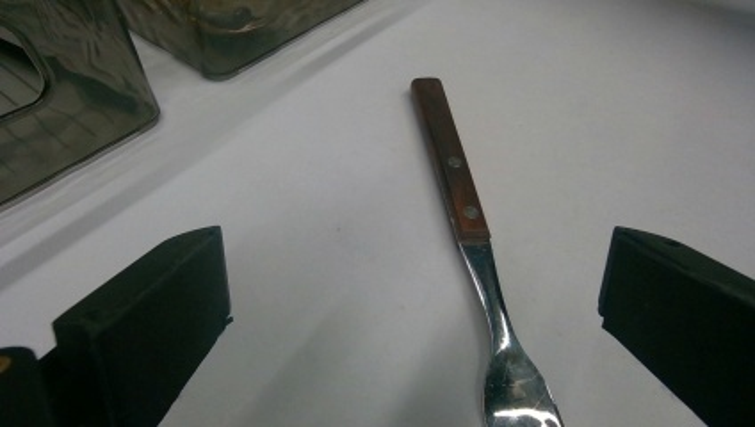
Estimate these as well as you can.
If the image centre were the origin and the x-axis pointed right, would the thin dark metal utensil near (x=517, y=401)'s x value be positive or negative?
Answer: positive
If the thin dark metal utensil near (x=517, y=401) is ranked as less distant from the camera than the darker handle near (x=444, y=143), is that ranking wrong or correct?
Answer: correct
